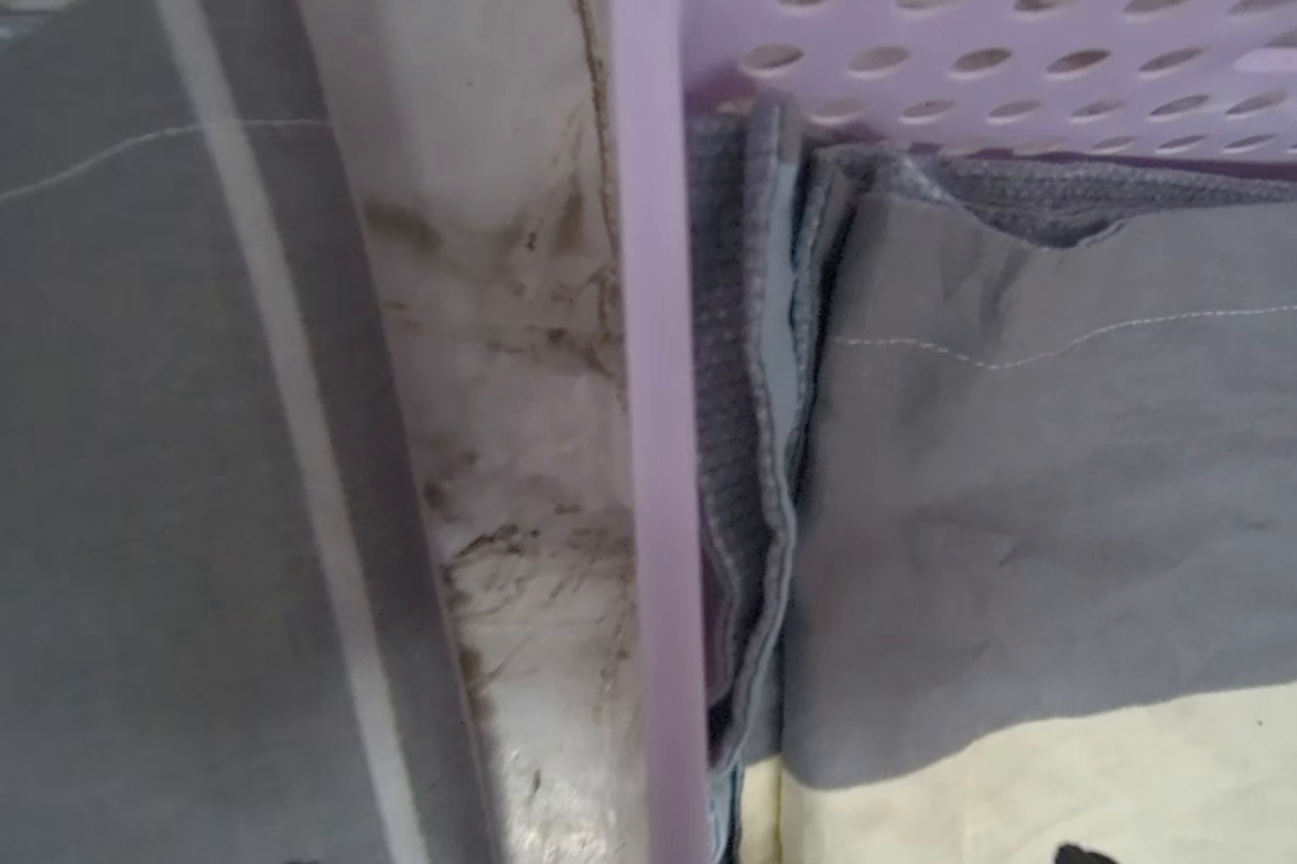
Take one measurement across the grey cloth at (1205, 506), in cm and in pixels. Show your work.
Real span ≈ 8.4 cm
Endpoints: (1202, 211), (1207, 690)
Apparent span = √((1207 − 1202)² + (690 − 211)²) = 479 px
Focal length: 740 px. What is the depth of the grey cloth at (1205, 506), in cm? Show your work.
Depth = focal length × real span / apparent span = 740 × 8.4 / 479 = 13.0 cm
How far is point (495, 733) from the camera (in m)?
0.154
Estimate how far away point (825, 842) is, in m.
0.148
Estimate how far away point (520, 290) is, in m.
0.146
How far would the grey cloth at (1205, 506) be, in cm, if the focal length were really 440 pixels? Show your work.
Depth = focal length × real span / apparent span = 440 × 8.4 / 479 = 7.7 cm
